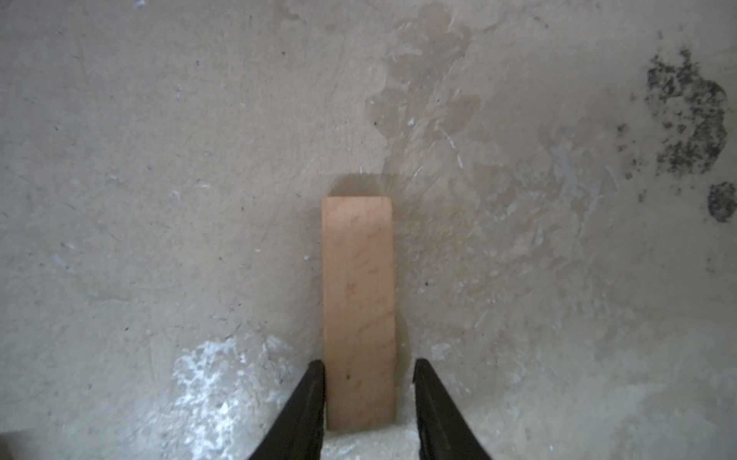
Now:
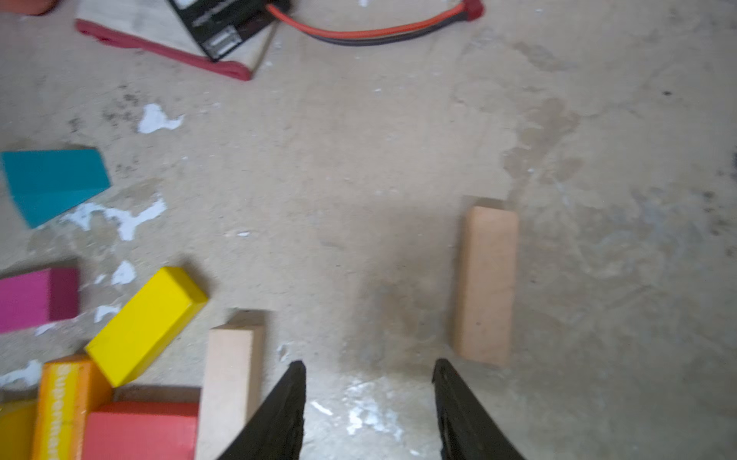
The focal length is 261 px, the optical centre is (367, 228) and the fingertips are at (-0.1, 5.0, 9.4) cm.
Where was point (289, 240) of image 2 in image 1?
[23, 306]
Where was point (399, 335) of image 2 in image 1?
[249, 407]
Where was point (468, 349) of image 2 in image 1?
[338, 416]
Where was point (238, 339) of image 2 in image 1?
out of view
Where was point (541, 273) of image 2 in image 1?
[435, 270]
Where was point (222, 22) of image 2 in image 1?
out of view
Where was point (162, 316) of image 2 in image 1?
out of view
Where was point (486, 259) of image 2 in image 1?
[351, 279]
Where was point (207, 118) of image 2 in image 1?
out of view
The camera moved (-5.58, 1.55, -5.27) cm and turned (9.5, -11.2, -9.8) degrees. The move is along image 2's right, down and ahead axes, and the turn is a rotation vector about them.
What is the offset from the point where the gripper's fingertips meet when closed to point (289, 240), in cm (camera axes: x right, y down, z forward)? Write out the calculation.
Match in image 1: (23, 306)
Lens distortion: small
With the camera's turn undone = (23, 306) rotated by (-9.5, 11.2, 9.8) degrees = (116, 287)
Parallax in x = 116 - 289 = -173 px
Pixels from centre = 116 - 367 = -251 px
Depth = (focal length * move right - pixels from centre * move ahead) / parallax = (261 * (-5.58) - (-251) * (-5.27)) / (-173) = (-1456.38 - 1322.77) / (-173) = -2779.15 / (-173) = 16.1 cm
Right of the camera = (x - centre x) * depth / focal length = (289 - 367) * 16.1 / 261 = -4.8 cm
Down from the camera = (y - centre y) * depth / focal length = (240 - 228) * 16.1 / 261 = 0.7 cm
From the fingertips = (right, down, depth) - fingertips = (-4.8, 0.7, 16.1) - (-0.1, 5.0, 9.4) = (-4.7, -4.3, 6.7) cm
Between the fingers? no
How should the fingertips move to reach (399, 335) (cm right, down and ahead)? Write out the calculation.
Match in image 1: (249, 407)
Lens distortion: small
With the camera's turn undone = (249, 407) rotated by (-9.5, 11.2, 9.8) degrees = (262, 439)
Parallax in x = 262 - 399 = -137 px
Pixels from centre = 262 - 367 = -105 px
Depth = (focal length * move right - pixels from centre * move ahead) / parallax = (261 * (-5.58) - (-105) * (-5.27)) / (-137) = (-1456.38 - 553.35) / (-137) = -2009.73 / (-137) = 14.7 cm
Right of the camera: about 1.8 cm
Down from the camera: about 5.7 cm
From the fingertips = (right, down, depth) - fingertips = (1.8, 5.7, 14.7) - (-0.1, 5.0, 9.4) = (1.9, 0.7, 5.3) cm
Between the fingers? no
